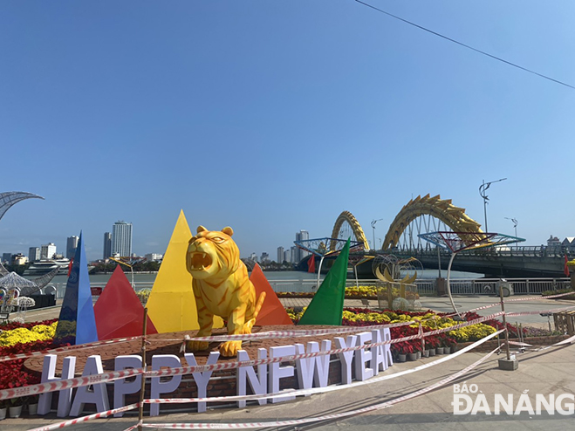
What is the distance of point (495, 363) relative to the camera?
21.5ft

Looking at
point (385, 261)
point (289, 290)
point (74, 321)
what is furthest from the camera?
point (385, 261)

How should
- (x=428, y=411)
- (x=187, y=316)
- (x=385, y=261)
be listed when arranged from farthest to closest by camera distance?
(x=385, y=261) → (x=187, y=316) → (x=428, y=411)

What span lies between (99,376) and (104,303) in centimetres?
385

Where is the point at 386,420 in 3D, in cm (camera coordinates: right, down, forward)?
(116, 241, 413)

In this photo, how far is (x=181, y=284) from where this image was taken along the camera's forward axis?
757 cm

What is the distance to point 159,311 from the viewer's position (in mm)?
7458

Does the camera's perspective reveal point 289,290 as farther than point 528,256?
No

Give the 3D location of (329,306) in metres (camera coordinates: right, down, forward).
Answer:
(0.93, 2.04, 7.81)

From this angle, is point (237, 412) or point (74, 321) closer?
point (237, 412)

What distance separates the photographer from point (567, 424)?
3937mm

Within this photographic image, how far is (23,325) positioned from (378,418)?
9987 millimetres

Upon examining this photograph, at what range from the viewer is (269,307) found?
8.20 meters

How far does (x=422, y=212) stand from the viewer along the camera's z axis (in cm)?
5178

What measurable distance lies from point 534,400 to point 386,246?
6113 cm

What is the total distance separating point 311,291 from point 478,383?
1704 cm

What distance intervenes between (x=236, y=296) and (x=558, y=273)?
34415mm

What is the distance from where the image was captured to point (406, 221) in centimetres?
5856

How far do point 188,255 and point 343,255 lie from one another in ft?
13.2

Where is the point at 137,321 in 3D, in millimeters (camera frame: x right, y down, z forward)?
(-3005, 2130, 7013)

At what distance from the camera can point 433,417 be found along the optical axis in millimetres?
4187

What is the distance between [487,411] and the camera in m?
4.37

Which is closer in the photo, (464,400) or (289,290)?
(464,400)
